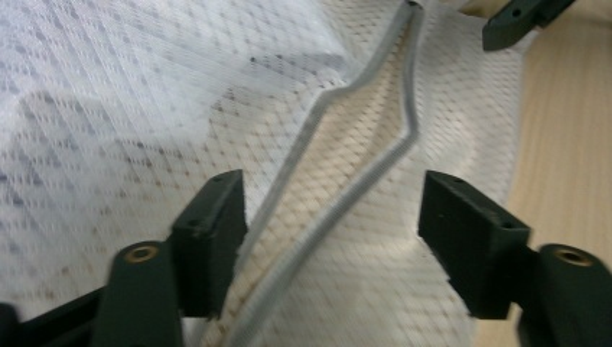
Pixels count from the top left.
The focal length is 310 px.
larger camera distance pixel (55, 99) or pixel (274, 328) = pixel (55, 99)
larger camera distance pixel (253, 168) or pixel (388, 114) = pixel (388, 114)
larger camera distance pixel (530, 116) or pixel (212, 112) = pixel (530, 116)
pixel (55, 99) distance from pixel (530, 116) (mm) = 266
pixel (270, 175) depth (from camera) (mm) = 150
